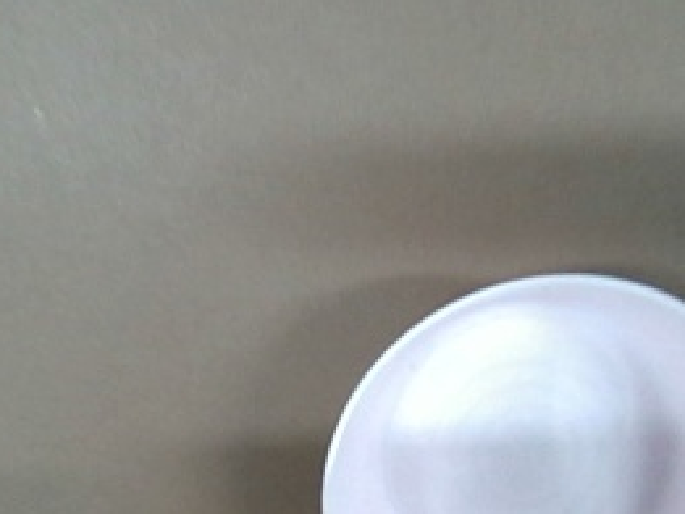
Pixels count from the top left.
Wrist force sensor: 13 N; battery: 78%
Q1. Give me the direct distance from the spot at <570, 45> to the pink bowl at pixel <557, 489>. I need it in inches.
A1. 5

Q2. How far does the camera sit from the spot at <24, 237> in inches?
A2. 11

Q3. What's the z-distance of the pink bowl at pixel <557, 489> from the camera in inches?
A3. 12

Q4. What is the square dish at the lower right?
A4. It's round, not square: a bowl.

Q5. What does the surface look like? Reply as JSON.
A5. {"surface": "plain, flat", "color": "grey-brown"}

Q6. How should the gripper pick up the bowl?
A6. Pinch it gently by the rim, with one finger inside and one outside.

Q7. Is distance camera to the spot at <549, 106> smaller than 20 inches? True or false?
A7. True

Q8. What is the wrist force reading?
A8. 13 N

